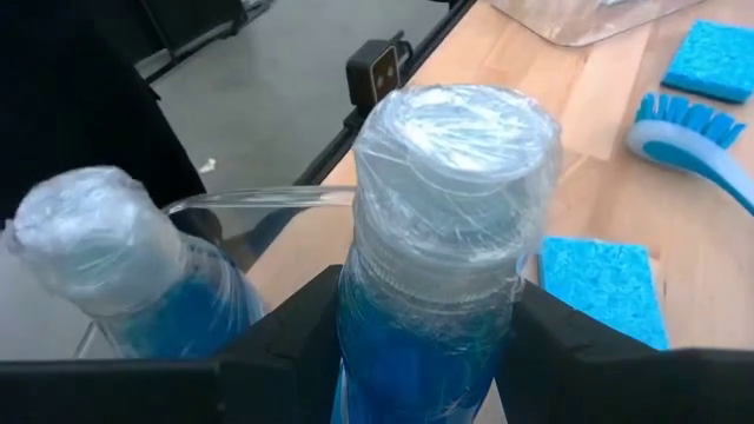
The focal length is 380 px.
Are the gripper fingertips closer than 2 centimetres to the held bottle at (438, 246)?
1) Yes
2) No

2

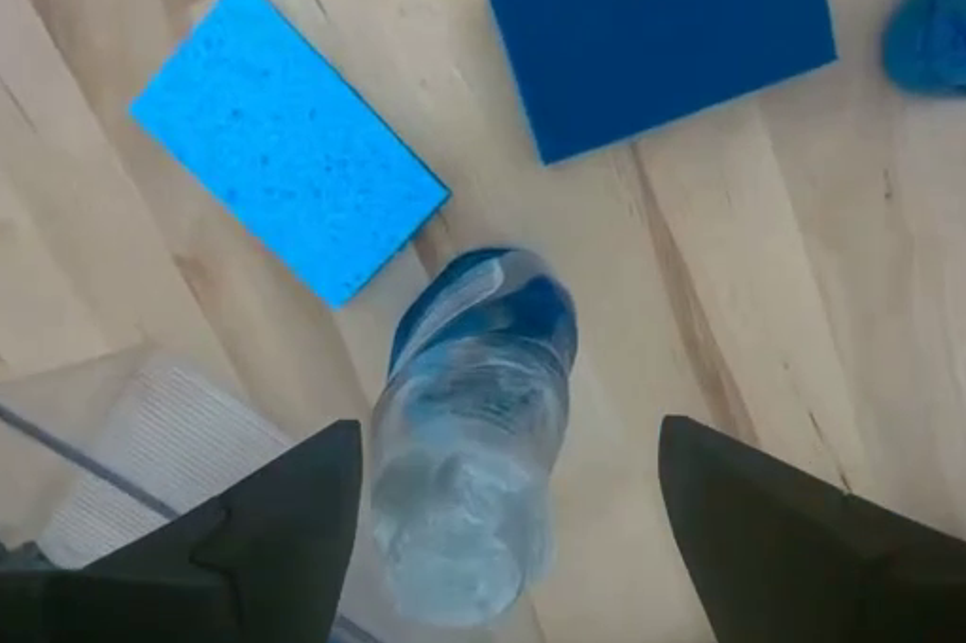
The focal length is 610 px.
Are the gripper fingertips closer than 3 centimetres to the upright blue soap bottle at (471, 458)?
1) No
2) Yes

2

